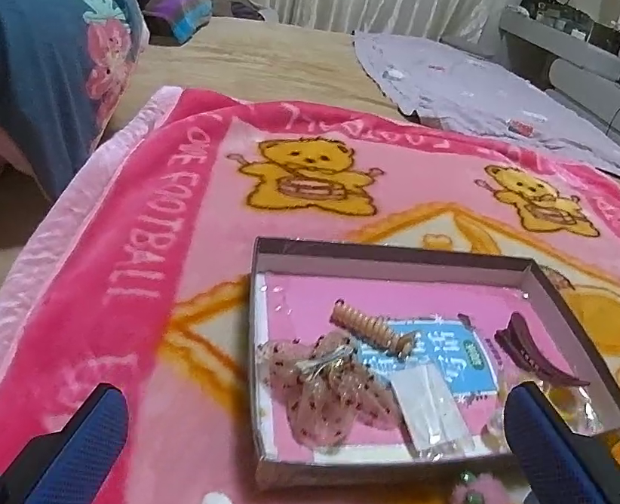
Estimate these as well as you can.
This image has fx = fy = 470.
**Question:** Relative to the camera, is the spot at <570, 105> nearer than the spot at <96, 450>? Answer yes or no.
**Answer:** no

**Question:** The spotted pink bow at <337, 394> is how far from the pink pompom clip at <473, 503>? No need to be exact.
**Answer:** 12 centimeters

**Question:** Could you estimate how far the shallow box at <572, 330> is from the camera? No need to be exact.
**Answer:** 40 centimeters

**Question:** farther from camera: the pink pompom clip at <473, 503> or the pink bear blanket at <179, 205>?
**Answer:** the pink bear blanket

**Question:** Estimate the distance between the camera and the spot at <164, 236>. No need to be exact.
**Answer:** 46 centimeters

**Question:** which is nearer, the spot at <288, 439> or the spot at <261, 43>
**Answer:** the spot at <288, 439>

